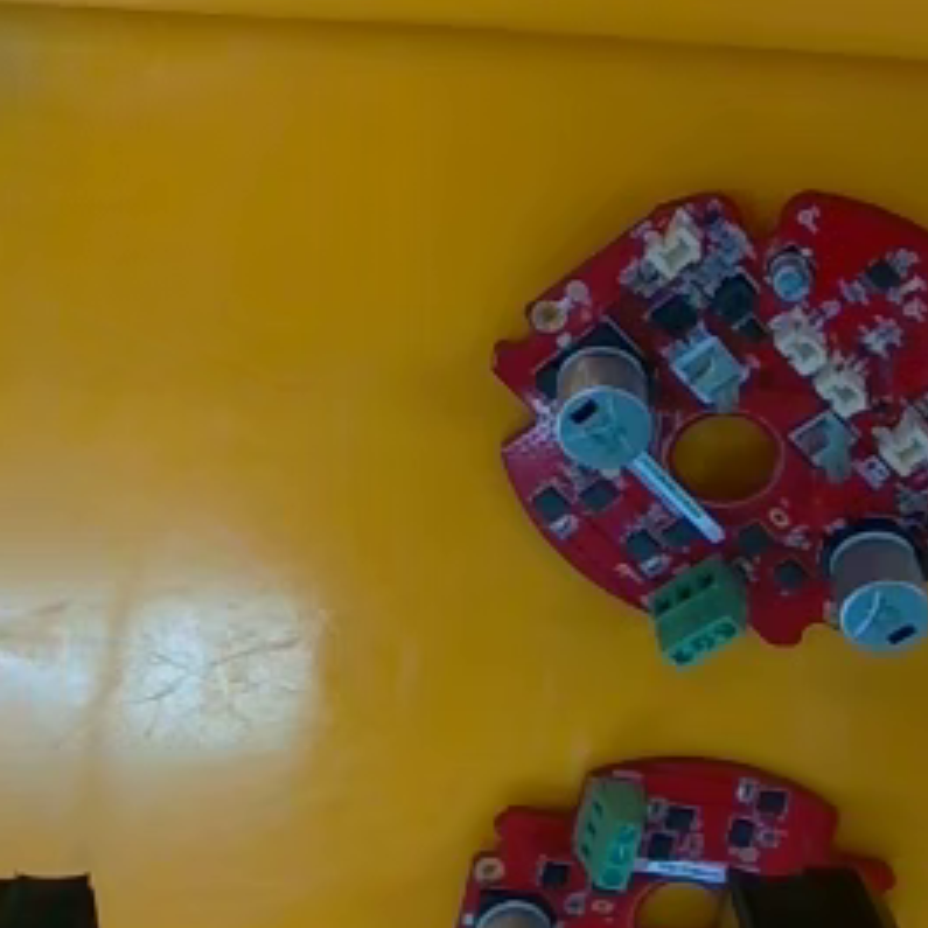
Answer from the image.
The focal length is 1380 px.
Q1. I need the circuit board at (x=870, y=365) at the green terminal block at (x=705, y=607). Do I move it left or right in the picture?
A1. Left.

Q2. Can you confirm whether the green terminal block at (x=705, y=607) is narrower than 3.8 cm? (yes/no)
A2. Yes.

Q3. Vertically in the frame, which direction is the circuit board at (x=870, y=365) from the green terminal block at (x=705, y=607): down or up?
A3. Up.

